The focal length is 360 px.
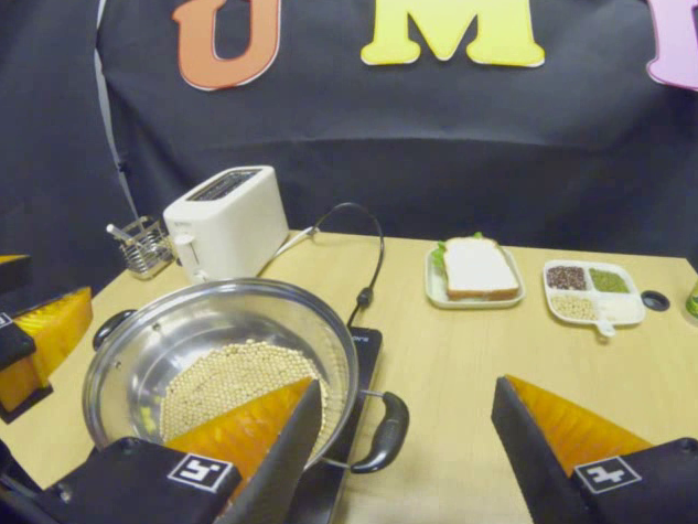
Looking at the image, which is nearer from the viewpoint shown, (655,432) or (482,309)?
(655,432)

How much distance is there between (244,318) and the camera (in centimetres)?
36.9

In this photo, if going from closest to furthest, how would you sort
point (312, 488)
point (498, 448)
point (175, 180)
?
point (312, 488) < point (498, 448) < point (175, 180)

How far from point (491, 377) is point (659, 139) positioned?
2.172 ft

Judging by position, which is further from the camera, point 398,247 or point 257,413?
point 398,247

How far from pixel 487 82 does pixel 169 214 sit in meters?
0.619

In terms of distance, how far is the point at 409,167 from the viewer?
0.696 meters

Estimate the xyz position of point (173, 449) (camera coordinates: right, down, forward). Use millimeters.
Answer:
(-54, 61, 80)

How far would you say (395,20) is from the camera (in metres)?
0.538

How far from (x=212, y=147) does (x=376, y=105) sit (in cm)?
39.8

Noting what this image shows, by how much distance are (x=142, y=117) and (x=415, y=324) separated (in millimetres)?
841

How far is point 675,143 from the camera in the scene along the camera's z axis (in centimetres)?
46.8

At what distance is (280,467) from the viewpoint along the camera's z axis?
0.298 ft

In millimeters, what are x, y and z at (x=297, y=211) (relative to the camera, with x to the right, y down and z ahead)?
(-124, -133, 818)

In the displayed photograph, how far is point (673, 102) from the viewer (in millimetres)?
421

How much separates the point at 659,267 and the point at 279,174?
0.837m

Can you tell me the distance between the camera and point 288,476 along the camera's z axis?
0.096m

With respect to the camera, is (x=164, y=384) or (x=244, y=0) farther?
(x=244, y=0)

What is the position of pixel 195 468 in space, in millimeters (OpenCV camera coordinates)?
(-44, 62, 73)

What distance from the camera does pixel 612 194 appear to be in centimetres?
59.0

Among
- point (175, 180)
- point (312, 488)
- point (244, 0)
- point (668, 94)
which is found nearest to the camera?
point (312, 488)

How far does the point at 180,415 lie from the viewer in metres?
0.288

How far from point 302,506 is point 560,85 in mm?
811
